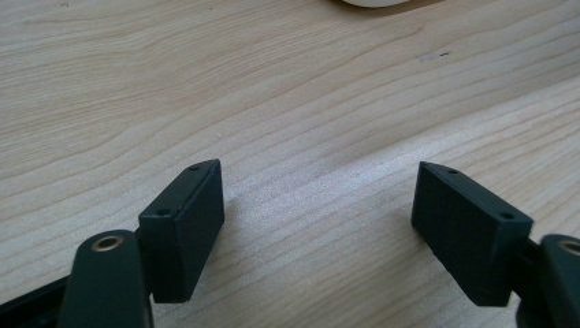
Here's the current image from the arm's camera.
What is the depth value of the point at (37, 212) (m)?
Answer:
0.108 meters.
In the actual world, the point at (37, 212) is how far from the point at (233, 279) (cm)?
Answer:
7.7 centimeters.
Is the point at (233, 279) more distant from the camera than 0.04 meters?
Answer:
Yep.
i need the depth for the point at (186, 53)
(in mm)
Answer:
148 millimeters.
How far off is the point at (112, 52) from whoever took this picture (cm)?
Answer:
14.8 centimeters.
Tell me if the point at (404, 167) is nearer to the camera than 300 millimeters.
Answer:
Yep.
